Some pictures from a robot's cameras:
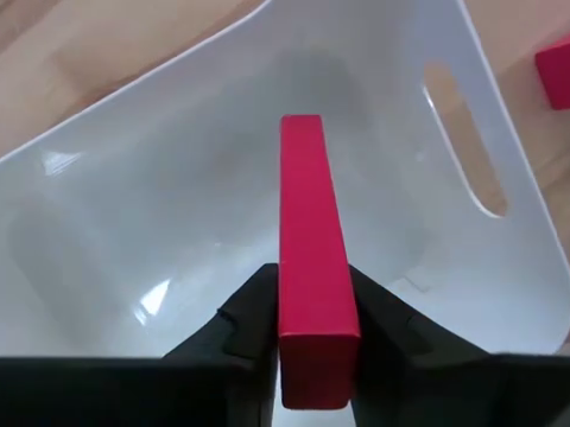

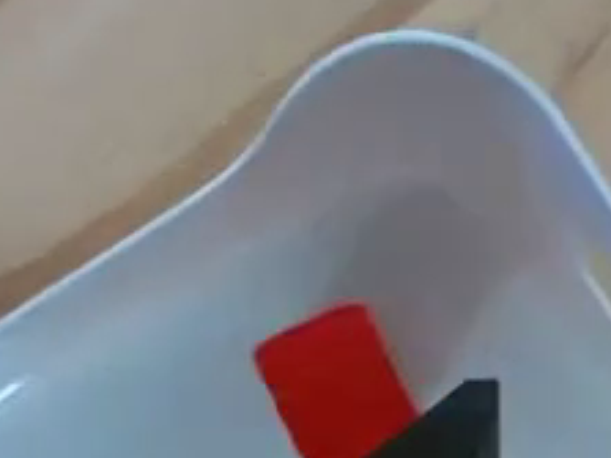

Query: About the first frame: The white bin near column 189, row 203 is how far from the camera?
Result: 18.2 cm
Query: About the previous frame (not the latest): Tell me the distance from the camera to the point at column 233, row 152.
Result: 18.0 cm
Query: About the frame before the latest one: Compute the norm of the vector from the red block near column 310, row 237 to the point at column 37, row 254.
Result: 15.1 cm
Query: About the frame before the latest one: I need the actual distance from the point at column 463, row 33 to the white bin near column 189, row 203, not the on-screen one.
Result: 15.1 cm
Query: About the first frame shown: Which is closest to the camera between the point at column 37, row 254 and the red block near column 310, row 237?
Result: the red block near column 310, row 237
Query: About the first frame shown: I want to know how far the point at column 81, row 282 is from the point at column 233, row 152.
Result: 9.8 cm
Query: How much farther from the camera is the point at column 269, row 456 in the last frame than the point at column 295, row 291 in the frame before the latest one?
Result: 12.0 cm
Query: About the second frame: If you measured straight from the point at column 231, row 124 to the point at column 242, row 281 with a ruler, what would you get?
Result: 3.4 cm
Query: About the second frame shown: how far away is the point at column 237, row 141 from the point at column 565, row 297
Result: 8.1 cm
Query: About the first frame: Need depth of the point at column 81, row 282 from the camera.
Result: 18.3 cm
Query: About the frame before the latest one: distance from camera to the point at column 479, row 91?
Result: 18.6 cm
